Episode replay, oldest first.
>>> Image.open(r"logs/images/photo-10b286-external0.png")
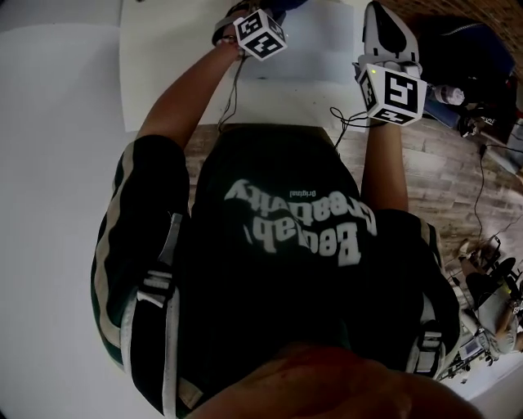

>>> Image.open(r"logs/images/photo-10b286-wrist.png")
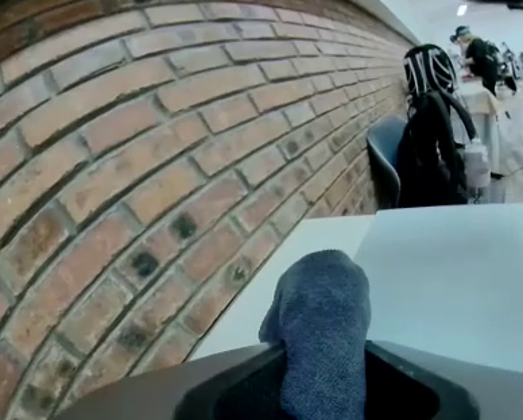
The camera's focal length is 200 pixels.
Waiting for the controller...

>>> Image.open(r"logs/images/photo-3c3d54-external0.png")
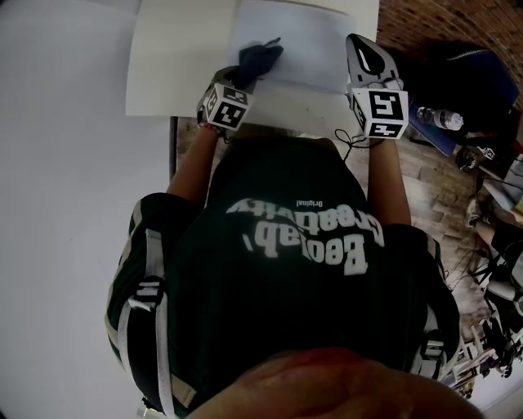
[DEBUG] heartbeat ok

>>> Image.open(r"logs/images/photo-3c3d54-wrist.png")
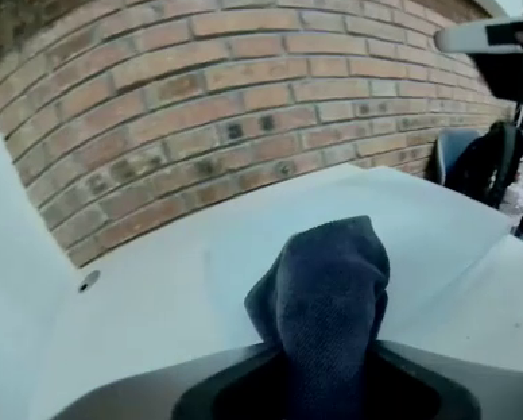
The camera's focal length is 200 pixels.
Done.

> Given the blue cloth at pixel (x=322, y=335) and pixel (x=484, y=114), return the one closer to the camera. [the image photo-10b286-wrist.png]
The blue cloth at pixel (x=322, y=335).
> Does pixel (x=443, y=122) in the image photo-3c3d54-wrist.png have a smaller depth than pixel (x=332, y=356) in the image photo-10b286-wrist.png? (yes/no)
No.
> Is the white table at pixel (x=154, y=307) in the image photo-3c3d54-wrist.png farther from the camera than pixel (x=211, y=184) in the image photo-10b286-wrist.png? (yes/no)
No.
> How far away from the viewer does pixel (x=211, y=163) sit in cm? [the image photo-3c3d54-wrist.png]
About 48.0 cm.
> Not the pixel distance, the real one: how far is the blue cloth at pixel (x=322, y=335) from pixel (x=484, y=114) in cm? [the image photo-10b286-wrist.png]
About 180.3 cm.
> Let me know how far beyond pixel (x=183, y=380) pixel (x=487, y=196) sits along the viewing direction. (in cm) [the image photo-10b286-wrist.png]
About 35.9 cm.
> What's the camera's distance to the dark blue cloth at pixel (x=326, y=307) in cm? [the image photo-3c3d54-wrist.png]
About 7.8 cm.
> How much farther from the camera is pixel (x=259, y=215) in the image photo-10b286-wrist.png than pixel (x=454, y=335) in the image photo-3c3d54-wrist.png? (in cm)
29.3 cm.
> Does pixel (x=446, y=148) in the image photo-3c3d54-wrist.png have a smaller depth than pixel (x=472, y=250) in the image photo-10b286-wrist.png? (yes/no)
No.
